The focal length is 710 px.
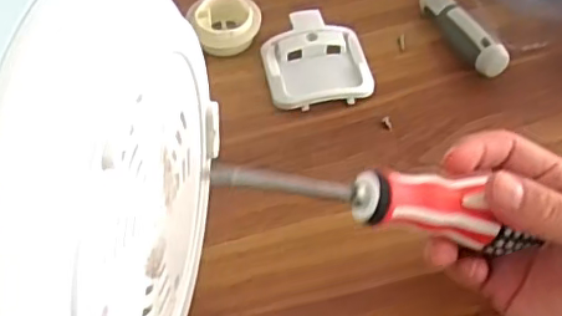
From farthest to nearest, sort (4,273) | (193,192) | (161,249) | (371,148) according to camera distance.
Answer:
1. (371,148)
2. (193,192)
3. (161,249)
4. (4,273)

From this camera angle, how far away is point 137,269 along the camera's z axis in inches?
11.05

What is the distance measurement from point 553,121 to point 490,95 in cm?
4.7

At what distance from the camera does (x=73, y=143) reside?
213 mm

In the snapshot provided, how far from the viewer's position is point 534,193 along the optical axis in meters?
0.309

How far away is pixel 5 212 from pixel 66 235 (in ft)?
0.061

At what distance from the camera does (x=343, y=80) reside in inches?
19.37

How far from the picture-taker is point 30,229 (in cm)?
20.7

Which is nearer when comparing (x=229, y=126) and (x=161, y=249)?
(x=161, y=249)

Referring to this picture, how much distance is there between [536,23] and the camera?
21.00 inches

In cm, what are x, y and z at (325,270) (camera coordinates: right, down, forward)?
(2.5, 6.4, 40.3)

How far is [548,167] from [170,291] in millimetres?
198

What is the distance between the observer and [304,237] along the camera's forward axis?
0.420m

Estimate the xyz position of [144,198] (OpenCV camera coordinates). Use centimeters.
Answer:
(-5.3, 1.6, 27.7)

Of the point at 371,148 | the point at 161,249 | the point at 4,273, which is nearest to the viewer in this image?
the point at 4,273

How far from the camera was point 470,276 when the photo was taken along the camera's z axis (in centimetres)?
33.4

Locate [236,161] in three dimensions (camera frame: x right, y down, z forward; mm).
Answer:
(-28, 2, 454)

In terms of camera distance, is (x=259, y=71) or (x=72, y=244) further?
(x=259, y=71)

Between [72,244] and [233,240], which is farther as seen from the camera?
[233,240]

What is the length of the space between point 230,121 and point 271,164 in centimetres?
4.8

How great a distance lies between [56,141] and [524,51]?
0.408 metres

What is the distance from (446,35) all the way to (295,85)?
12.0 cm

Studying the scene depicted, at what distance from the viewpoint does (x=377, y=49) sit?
52.2 centimetres
